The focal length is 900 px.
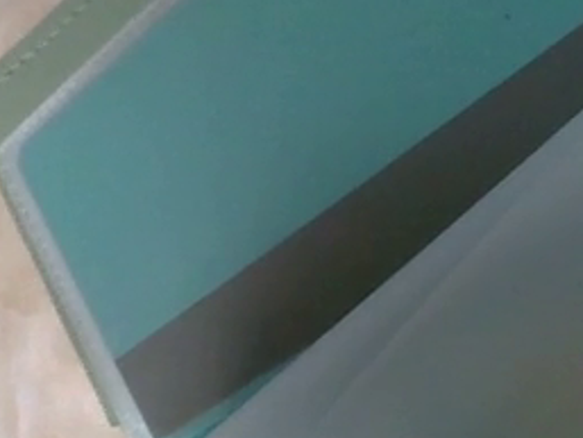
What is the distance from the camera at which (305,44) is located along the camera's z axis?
4.31 inches

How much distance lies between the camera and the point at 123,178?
122 mm

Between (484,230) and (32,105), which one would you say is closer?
(484,230)

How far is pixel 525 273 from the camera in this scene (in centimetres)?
9.4

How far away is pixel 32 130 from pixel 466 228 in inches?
2.65

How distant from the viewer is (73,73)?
127mm

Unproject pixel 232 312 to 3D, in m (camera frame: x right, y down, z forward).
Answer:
(-0.008, 0.012, 0.113)

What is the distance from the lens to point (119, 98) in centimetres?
12.3

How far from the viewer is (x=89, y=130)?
0.125 meters

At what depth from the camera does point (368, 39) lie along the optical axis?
10.6cm

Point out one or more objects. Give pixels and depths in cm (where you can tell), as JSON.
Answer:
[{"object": "loose clear sleeve leaf", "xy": [570, 396]}, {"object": "teal credit card", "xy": [343, 78], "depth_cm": 10.7}]

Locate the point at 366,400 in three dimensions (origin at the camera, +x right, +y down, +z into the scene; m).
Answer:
(0.008, 0.020, 0.100)

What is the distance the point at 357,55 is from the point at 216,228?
0.092ft

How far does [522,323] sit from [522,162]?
17mm

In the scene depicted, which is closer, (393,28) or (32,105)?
(393,28)

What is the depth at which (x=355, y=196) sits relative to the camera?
10.6 centimetres
